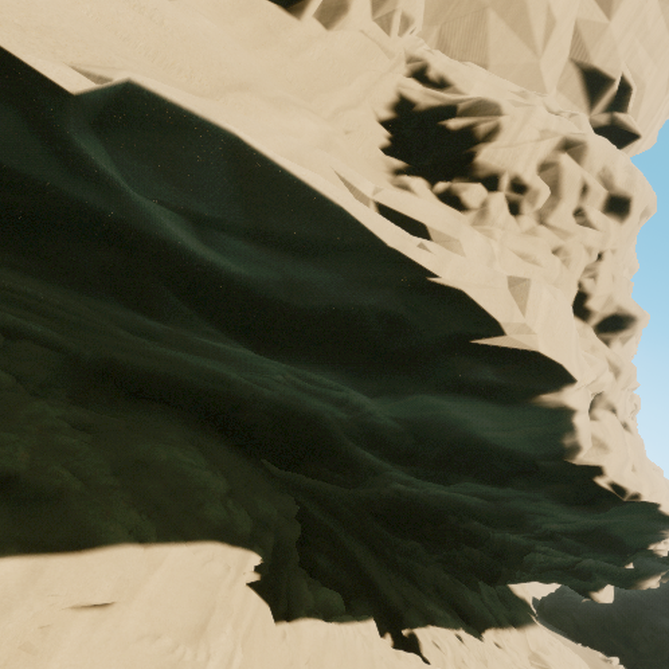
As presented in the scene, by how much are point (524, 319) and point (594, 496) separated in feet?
21.9

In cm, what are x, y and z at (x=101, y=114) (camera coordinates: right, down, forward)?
(-118, -112, 234)

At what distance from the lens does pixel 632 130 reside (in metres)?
18.2

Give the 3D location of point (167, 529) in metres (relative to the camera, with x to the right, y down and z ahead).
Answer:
(-2.80, 3.33, 7.45)

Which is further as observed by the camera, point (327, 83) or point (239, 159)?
point (327, 83)

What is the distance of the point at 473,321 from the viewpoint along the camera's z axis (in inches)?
169

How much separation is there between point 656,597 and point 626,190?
6061 cm

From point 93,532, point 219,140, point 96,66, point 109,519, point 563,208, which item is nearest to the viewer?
point 219,140

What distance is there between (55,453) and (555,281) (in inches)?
373

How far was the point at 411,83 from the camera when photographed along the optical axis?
9.52 meters

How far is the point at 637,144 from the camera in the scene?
1938 cm

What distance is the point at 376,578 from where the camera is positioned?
52.7 ft

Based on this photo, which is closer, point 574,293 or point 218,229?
point 218,229

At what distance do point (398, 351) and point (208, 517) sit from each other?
18.1 feet

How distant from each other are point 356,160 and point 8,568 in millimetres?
7389

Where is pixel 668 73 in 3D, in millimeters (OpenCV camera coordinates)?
(15172, -11810, 18687)

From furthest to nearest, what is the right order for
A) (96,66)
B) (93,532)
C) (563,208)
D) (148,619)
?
(563,208), (93,532), (148,619), (96,66)

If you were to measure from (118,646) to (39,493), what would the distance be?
8.79ft

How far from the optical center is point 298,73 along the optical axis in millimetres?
7364

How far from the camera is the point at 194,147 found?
238 centimetres

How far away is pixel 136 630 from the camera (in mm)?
5836

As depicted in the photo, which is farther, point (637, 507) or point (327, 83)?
point (637, 507)

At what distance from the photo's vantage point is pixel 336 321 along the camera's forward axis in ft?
15.8
